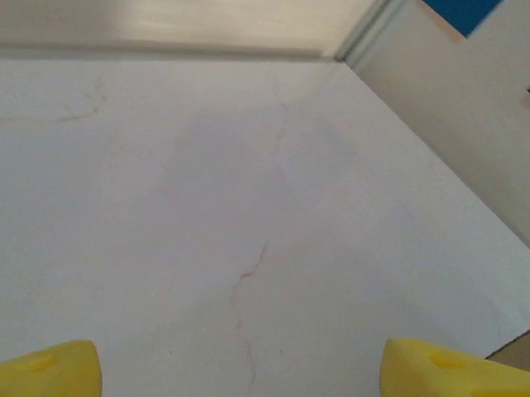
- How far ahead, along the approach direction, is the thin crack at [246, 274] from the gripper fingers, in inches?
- 7.6in
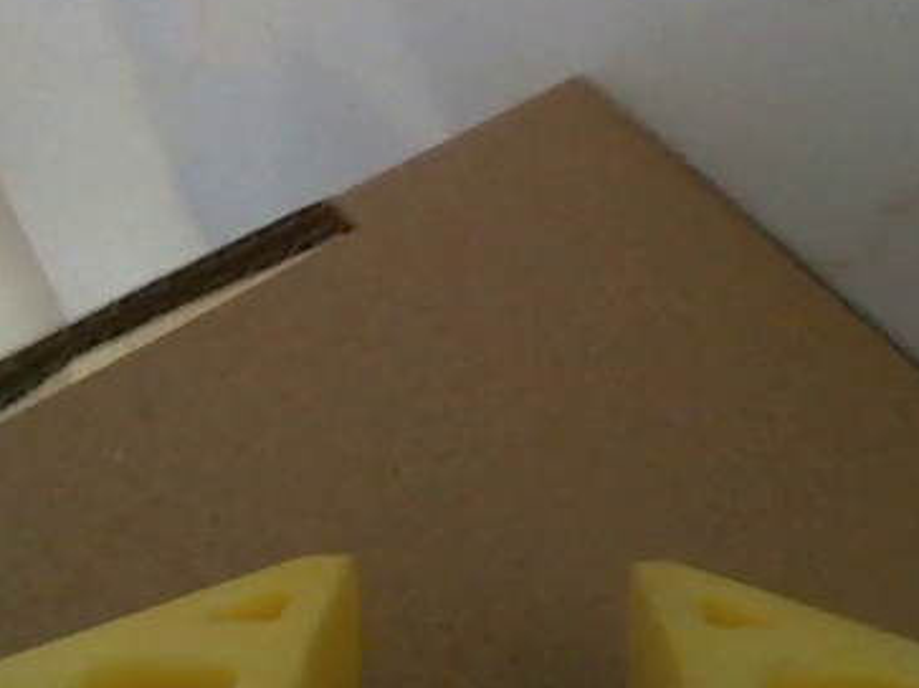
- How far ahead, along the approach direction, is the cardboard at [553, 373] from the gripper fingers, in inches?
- 1.4in
